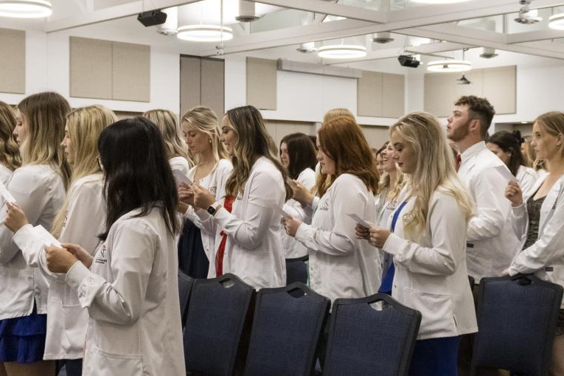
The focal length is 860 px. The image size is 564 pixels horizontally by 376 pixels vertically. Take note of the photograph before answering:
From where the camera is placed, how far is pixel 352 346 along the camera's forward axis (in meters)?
3.20

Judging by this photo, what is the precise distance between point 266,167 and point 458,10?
728cm

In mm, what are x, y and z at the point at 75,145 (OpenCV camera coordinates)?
(-705, -146, 2939)

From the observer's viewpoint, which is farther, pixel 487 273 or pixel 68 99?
pixel 68 99

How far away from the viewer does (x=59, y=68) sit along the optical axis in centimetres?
1232

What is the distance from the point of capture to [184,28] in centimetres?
1029

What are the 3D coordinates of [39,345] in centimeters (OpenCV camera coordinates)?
(-88, 57, 315)

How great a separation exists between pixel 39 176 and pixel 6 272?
1.24 ft

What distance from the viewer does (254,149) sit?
4.13 m

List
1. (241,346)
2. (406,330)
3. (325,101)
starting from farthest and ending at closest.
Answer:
(325,101) → (241,346) → (406,330)

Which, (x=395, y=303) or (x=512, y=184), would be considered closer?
(x=395, y=303)

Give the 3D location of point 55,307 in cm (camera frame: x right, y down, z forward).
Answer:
(-77, 41, 296)

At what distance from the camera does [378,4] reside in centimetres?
1429

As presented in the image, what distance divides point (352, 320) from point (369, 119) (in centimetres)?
1313

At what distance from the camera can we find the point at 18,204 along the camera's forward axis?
3080 mm

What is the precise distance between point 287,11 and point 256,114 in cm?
1091

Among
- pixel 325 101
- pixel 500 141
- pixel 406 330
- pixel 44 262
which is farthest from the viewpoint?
pixel 325 101

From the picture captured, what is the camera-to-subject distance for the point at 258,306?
3.59 m

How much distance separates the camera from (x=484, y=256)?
4428mm

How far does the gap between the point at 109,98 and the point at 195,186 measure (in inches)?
357

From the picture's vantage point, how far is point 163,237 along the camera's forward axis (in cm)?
240

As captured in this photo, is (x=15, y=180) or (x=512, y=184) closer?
(x=15, y=180)

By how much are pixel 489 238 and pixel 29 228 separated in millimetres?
2475
